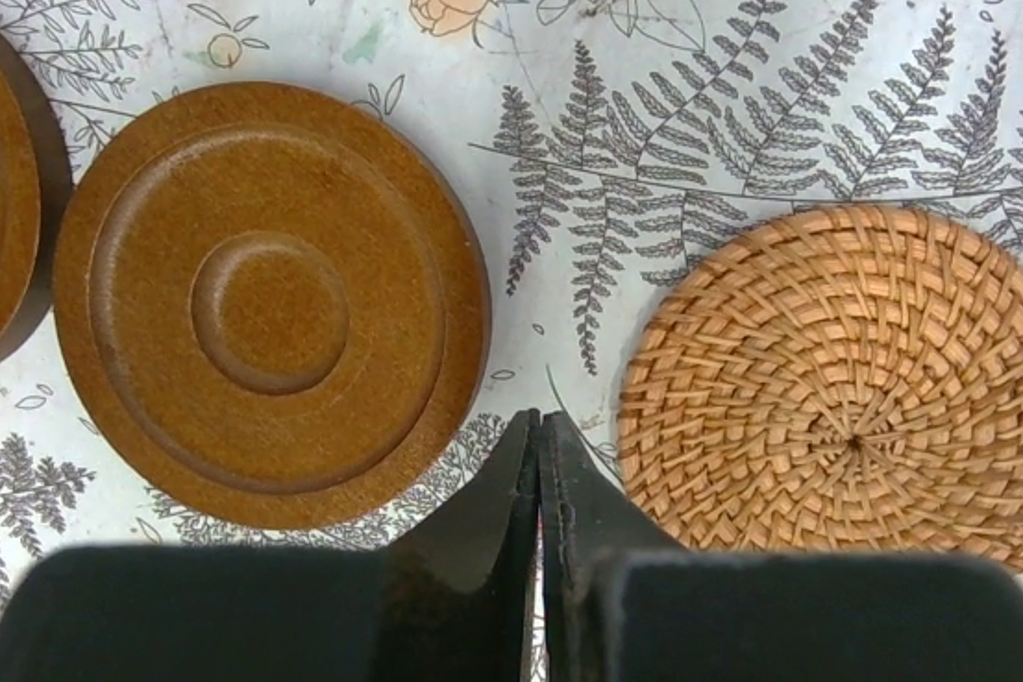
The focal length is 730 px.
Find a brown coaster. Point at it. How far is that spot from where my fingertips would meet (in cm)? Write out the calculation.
Where the fingertips would meet: at (541, 429), depth ≈ 14.9 cm
Brown coaster: at (272, 298), depth ≈ 17.8 cm
Ahead = object depth − fingertip depth = 17.8 − 14.9 = 2.9 cm
Right of the fingertips ≈ -6.6 cm
Down from the fingertips ≈ -2.9 cm
Straight-line distance = √(ahead² + right² + down²) = √(2.9² + (-6.6)² + (-2.9)²) = 7.8 cm
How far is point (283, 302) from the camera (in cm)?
17.7
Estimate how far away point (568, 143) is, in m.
0.171
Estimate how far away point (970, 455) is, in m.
0.167
